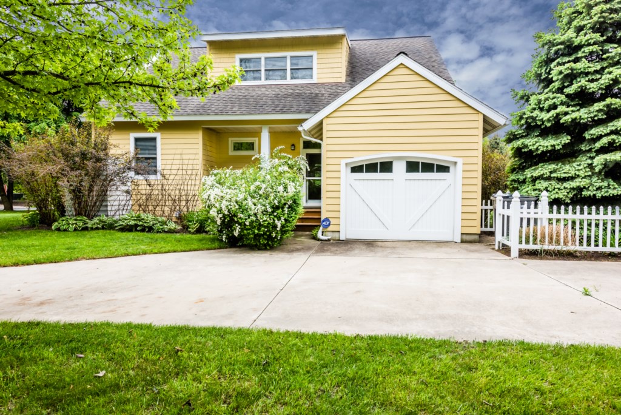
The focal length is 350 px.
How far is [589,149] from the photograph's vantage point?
8969 mm

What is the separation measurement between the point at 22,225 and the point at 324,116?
989 centimetres

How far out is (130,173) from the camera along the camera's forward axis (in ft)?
36.4

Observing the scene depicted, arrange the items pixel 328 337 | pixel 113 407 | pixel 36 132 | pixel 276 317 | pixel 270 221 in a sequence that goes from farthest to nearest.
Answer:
pixel 36 132
pixel 270 221
pixel 276 317
pixel 328 337
pixel 113 407

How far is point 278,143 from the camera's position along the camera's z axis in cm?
1259

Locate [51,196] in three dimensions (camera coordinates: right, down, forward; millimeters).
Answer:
(-7631, -331, 10234)

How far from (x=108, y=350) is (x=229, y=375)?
1.07 metres

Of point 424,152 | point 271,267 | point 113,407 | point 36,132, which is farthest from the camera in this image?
point 36,132

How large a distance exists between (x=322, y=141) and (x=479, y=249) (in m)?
4.53

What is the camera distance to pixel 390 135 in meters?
8.69

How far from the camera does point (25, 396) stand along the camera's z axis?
2.15 metres

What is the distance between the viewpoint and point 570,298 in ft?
13.3

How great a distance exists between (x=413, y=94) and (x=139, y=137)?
8.77m

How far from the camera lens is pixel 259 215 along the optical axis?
280 inches

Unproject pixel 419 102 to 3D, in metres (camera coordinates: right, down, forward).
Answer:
(2.67, -2.57, 8.51)

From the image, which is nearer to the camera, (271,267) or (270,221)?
(271,267)

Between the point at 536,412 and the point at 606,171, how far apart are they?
9.44m

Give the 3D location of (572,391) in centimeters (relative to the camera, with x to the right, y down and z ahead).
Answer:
(165, 116, 219)

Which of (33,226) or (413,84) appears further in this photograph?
(33,226)

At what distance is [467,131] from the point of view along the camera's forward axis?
27.7ft

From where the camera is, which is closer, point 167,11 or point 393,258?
point 167,11

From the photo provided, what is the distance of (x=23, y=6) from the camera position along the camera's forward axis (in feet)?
11.7

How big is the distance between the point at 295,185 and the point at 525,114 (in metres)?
6.83
